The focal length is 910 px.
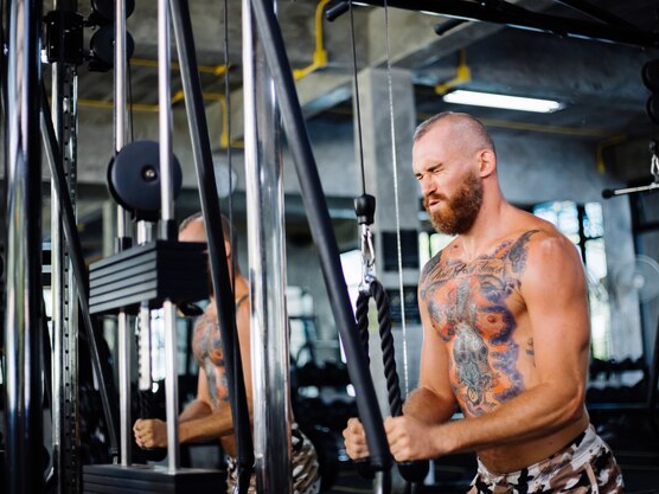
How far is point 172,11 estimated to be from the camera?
1356 mm

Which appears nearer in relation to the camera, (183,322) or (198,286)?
(198,286)

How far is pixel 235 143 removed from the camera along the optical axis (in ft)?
31.4

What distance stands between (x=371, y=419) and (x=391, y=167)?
648 centimetres

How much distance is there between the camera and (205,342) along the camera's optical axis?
3676 millimetres

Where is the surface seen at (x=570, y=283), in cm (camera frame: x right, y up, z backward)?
(64, -10, -241)

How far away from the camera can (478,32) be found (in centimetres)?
696

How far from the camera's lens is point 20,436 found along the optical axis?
1.20 metres

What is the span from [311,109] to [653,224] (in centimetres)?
535

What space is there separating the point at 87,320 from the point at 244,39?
73 cm

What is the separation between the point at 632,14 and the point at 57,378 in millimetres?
6643

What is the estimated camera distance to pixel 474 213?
8.89 ft

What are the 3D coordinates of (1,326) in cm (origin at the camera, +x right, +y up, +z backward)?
(-84, -20, -233)

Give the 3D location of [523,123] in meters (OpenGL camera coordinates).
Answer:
(2.22, 1.41, -10.40)

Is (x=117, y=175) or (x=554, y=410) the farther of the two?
(x=554, y=410)

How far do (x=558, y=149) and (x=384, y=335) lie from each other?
32.8ft

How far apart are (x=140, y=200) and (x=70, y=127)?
5.86 feet

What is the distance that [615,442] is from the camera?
10.1m

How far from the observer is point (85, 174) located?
8197 millimetres

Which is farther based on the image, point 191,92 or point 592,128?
point 592,128

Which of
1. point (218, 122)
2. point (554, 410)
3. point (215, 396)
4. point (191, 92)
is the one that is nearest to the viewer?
point (191, 92)

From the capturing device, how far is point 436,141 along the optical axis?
268 centimetres

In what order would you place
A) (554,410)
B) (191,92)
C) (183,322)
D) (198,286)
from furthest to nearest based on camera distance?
(183,322)
(554,410)
(191,92)
(198,286)
